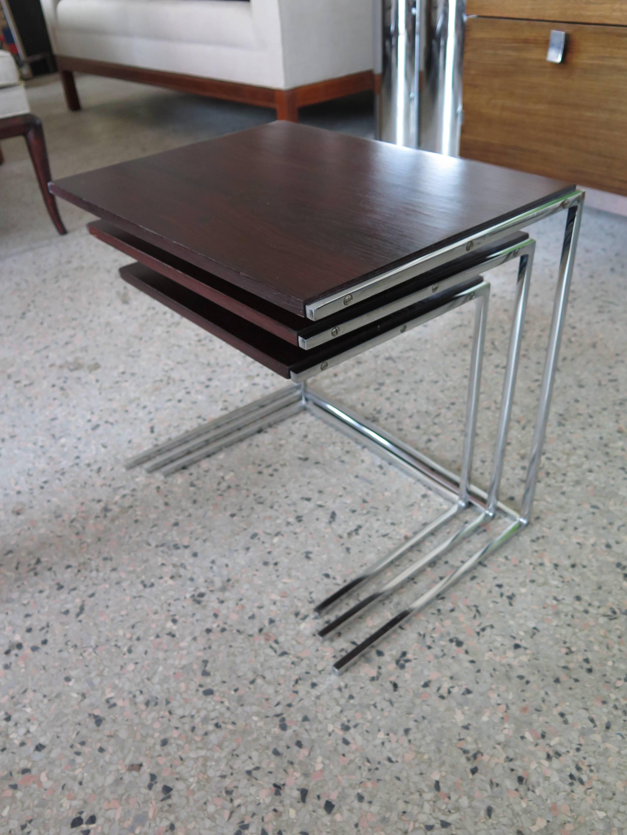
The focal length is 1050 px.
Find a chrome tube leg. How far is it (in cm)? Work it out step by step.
Pixel: (553, 352)
Edge pixels: (526, 520), (581, 197)
Apparent size = √((581 - 526)² + (520 - 197)²) = 328 px
Actual size ≈ 35.0 cm
Distance = focal length · actual size / apparent size = 1050 · 35.0 / 328 = 112.0 cm
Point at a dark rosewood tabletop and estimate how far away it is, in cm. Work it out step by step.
Pixel: (301, 205)
Edge pixels: (54, 193), (569, 189)
Apparent size = √((569 - 54)² + (193 - 189)²) = 515 px
Actual size ≈ 52.4 cm
Distance = focal length · actual size / apparent size = 1050 · 52.4 / 515 = 106.8 cm
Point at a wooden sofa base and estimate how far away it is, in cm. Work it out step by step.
Pixel: (213, 85)
Edge pixels: (60, 75), (371, 88)
Apparent size = √((371 - 60)² + (88 - 75)²) = 311 px
Actual size ≈ 78.5 cm
Distance = focal length · actual size / apparent size = 1050 · 78.5 / 311 = 265.0 cm
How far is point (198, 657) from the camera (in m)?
1.15
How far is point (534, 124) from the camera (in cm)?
181.2
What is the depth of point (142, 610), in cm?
120.7
